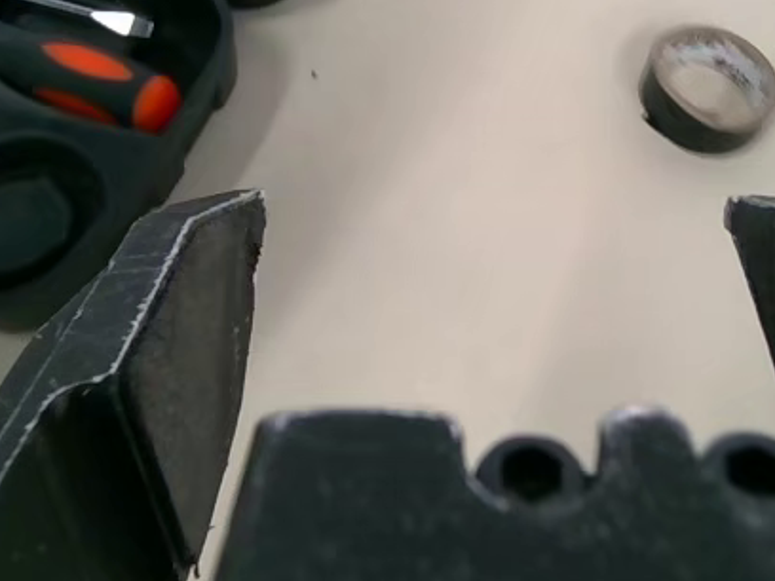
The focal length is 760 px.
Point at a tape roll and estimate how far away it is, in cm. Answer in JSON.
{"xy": [709, 88], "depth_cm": 28.9}
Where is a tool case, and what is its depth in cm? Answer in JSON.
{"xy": [25, 183], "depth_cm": 24.0}
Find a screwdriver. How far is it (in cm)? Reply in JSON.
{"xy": [80, 78], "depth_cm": 25.4}
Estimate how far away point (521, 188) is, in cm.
27.6
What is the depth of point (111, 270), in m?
0.07
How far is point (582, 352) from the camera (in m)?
0.24
